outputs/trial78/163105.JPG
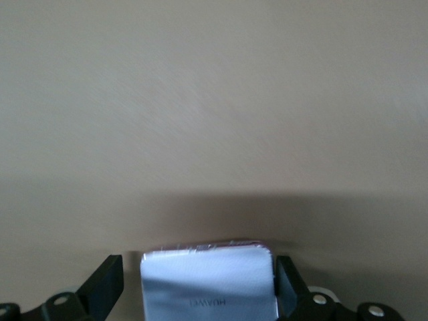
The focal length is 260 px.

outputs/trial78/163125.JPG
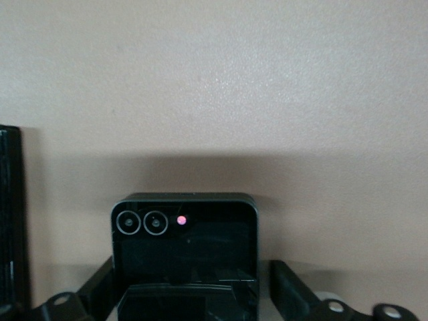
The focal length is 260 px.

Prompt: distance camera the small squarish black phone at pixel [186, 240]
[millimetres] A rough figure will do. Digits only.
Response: 122

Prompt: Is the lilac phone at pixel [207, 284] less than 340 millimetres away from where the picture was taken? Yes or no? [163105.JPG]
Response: yes

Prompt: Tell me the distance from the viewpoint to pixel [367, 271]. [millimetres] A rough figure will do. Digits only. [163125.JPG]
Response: 133

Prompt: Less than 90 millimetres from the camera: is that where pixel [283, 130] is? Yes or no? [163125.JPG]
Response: no

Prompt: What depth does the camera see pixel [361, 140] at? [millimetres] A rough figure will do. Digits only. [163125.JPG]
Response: 126

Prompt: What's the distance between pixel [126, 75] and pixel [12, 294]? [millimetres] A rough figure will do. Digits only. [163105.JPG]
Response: 149

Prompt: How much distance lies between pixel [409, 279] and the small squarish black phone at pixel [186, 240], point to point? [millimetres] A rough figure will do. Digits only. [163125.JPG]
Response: 115

